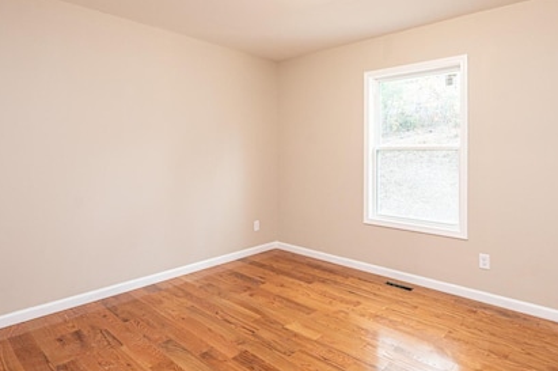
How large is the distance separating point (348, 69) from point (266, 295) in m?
2.49

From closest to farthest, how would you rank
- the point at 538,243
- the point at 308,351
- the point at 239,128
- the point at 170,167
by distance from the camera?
the point at 308,351 → the point at 538,243 → the point at 170,167 → the point at 239,128

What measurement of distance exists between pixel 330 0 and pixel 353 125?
1503mm

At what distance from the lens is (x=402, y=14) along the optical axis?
10.2ft

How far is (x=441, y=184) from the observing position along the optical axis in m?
3.55

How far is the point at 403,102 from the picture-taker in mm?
3745

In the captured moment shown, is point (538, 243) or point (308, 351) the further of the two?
point (538, 243)

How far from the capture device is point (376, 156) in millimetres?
3993

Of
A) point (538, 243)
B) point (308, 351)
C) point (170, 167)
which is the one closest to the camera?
point (308, 351)

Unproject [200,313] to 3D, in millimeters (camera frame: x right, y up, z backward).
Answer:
(-627, -993, -3047)

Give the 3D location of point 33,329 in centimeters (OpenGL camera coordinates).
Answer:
(-176, -102, -275)

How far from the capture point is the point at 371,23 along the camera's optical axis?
3361 mm

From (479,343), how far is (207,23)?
3343 mm

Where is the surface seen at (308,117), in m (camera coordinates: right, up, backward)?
(0.36, 0.84, -4.47)

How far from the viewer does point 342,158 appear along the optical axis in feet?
13.7

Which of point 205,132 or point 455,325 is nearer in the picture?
point 455,325

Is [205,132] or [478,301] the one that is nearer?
[478,301]

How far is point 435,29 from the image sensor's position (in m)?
3.34

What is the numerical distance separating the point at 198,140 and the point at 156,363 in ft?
7.33

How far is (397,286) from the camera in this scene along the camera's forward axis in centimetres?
363

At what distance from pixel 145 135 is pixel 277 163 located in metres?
1.90

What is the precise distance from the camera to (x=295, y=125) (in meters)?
4.62

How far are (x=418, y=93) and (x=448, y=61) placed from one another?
1.39ft
